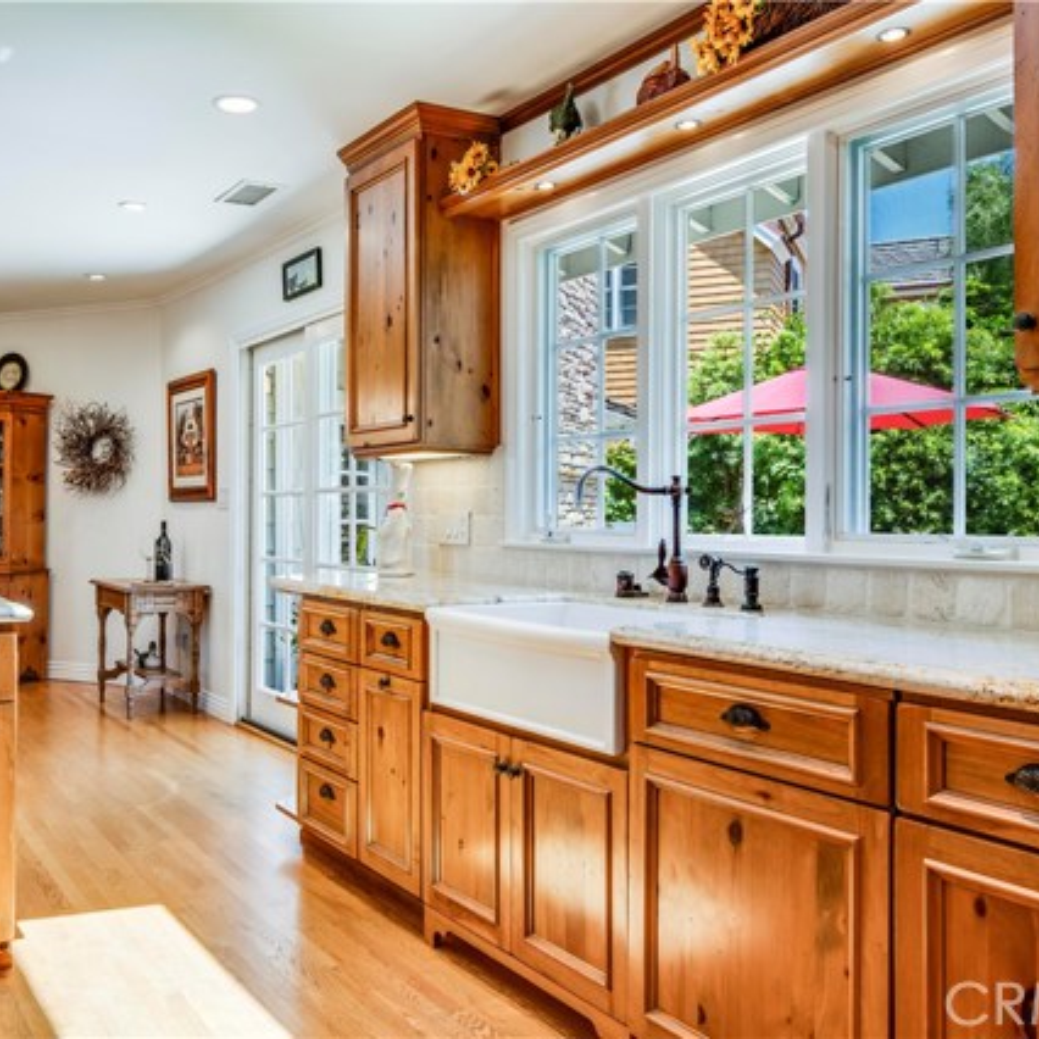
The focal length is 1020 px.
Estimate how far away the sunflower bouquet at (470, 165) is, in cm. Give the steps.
Opposite edges: (448, 186), (492, 150)
True size ≈ 18.4 cm
Size in the image = sqrt((492 - 448)^2 + (186 - 150)^2) = 57 px
Distance from the camera = focal length * true size / size in the image = 1020 * 18.4 / 57 = 329.3 cm
